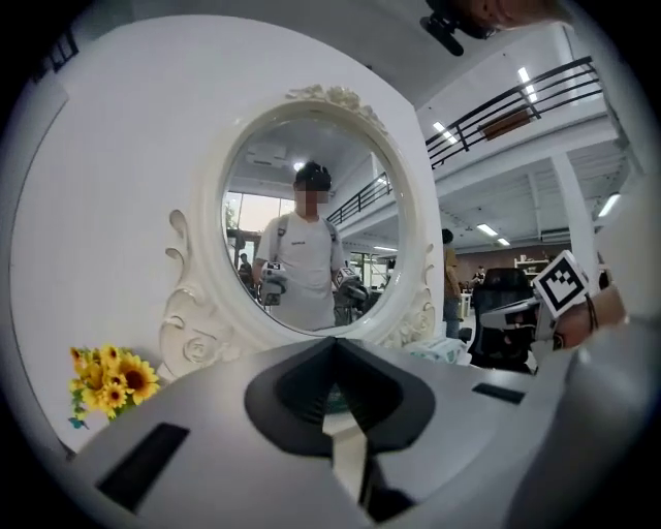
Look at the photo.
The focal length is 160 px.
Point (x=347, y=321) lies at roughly 33.5 cm from the camera.
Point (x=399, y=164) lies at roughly 39.0 cm from the camera.
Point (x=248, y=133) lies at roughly 23.8 cm from the camera.
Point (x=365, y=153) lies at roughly 39.0 cm from the camera.
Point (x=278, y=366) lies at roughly 6.6 cm from the camera.
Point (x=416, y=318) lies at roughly 37.1 cm from the camera.
